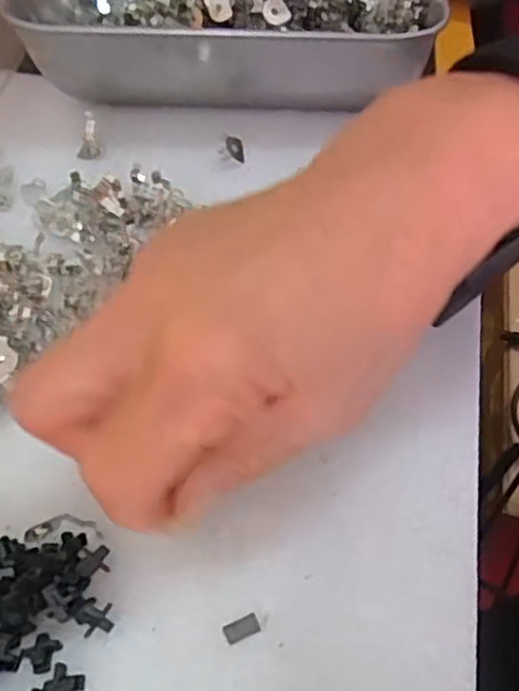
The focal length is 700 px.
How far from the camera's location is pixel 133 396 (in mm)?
174

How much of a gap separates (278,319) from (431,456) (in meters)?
0.10

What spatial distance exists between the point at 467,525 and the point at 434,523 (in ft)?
0.04

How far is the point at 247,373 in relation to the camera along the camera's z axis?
165mm

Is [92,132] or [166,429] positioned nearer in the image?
[166,429]

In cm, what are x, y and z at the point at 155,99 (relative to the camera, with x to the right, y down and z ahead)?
(-4.6, -11.5, 35.6)

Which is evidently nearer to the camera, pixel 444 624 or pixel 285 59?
pixel 444 624

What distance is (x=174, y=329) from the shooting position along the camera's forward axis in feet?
0.55

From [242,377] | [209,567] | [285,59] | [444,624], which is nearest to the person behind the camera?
[242,377]

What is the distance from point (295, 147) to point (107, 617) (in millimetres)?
218

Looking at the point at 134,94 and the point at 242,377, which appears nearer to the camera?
the point at 242,377

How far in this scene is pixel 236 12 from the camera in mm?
346

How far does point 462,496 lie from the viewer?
0.22 m

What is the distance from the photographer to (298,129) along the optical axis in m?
0.34

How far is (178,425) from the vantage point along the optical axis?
0.560 ft

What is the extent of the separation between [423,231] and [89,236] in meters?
0.17

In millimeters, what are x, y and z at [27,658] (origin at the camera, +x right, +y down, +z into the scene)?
(-64, 90, 207)

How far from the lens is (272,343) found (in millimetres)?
164

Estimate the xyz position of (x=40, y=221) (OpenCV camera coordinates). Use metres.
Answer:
(-0.088, -0.050, 0.318)

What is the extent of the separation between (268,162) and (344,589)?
19.9 centimetres

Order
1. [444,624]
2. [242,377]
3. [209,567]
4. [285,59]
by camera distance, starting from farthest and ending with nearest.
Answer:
[285,59], [209,567], [444,624], [242,377]

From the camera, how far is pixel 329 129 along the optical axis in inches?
13.53

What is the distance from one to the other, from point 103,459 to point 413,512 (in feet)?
0.33
